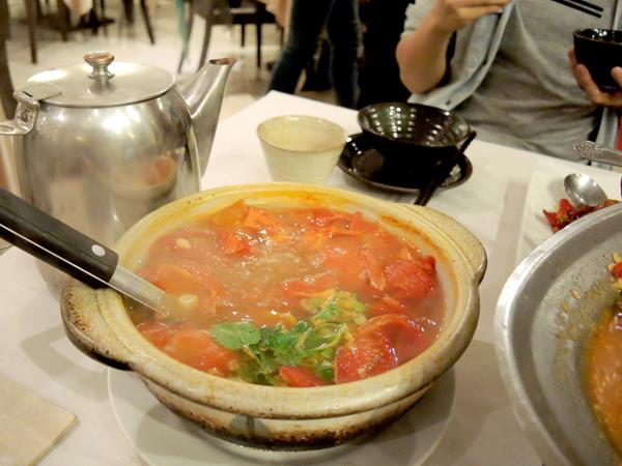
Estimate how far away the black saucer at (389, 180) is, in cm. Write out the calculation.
Edge pixels: (340, 157), (469, 179)
Real span ≈ 14.1 cm
Span in pixels = √((469 - 340)² + (179 - 157)²) = 131 px
Focal length ≈ 540 px
Distance from the camera = focal length × real span / span in pixels = 540 × 14.1 / 131 = 58.1 cm
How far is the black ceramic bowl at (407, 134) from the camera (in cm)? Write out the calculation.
Edge pixels: (357, 123), (471, 130)
Real span ≈ 12.0 cm
Span in pixels = √((471 - 357)² + (130 - 123)²) = 114 px
Distance from the camera = focal length × real span / span in pixels = 540 × 12.0 / 114 = 56.8 cm
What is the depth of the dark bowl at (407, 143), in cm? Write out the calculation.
Edge pixels: (357, 121), (471, 130)
Real span ≈ 12.1 cm
Span in pixels = √((471 - 357)² + (130 - 121)²) = 114 px
Distance from the camera = focal length × real span / span in pixels = 540 × 12.1 / 114 = 57.3 cm
